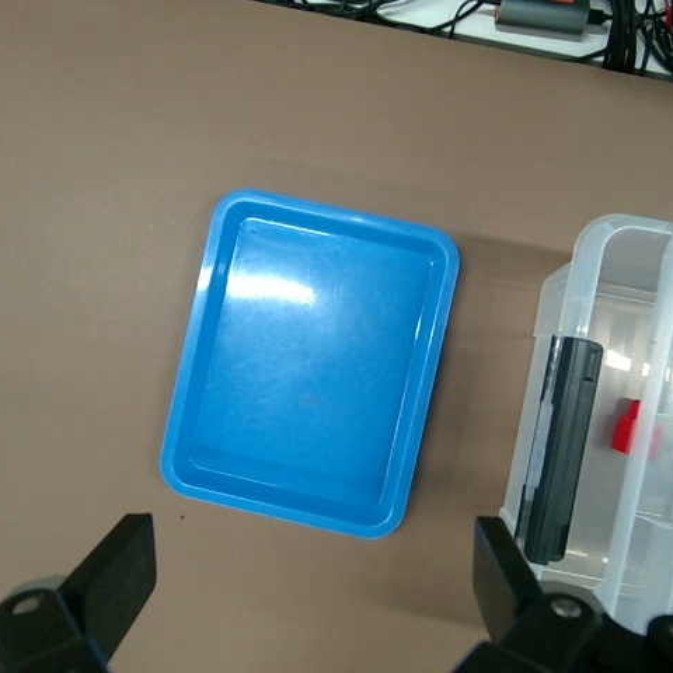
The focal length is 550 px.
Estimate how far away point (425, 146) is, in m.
0.591
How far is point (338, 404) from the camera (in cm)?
59.4
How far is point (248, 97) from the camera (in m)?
0.595
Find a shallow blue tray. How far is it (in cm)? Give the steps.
Location: (196, 422)
Endpoints: (276, 516), (343, 209)
Span in the image = sqrt((343 - 276)^2 + (516 - 209)^2) = 314 px
Actual span ≈ 33.0 cm
Distance = focal length * actual span / span in the image = 550 * 33.0 / 314 = 57.8 cm
